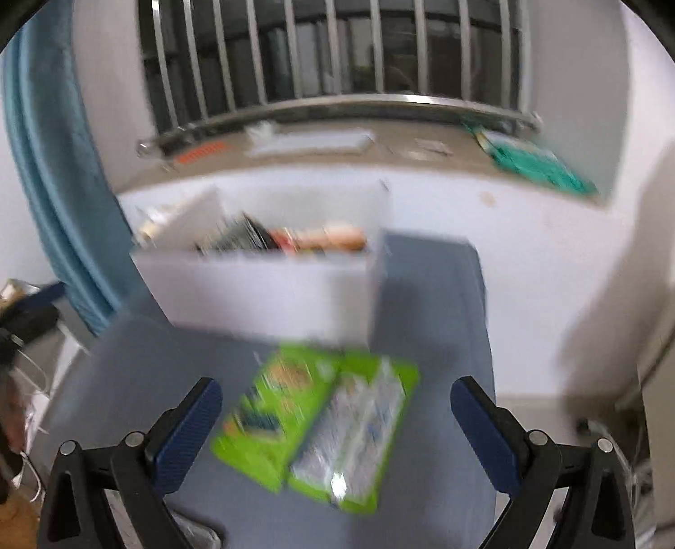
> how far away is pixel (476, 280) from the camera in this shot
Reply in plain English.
378 millimetres, roughly.
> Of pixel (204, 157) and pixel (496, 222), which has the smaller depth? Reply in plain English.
The closer one is pixel (496, 222).
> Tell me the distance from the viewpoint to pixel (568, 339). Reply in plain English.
Approximately 546 millimetres.
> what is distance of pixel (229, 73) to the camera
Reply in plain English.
The camera is 720 millimetres from pixel (229, 73).
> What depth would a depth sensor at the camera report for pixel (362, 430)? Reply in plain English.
It's about 212 millimetres away.
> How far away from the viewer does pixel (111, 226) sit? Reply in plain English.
It's about 557 millimetres away.
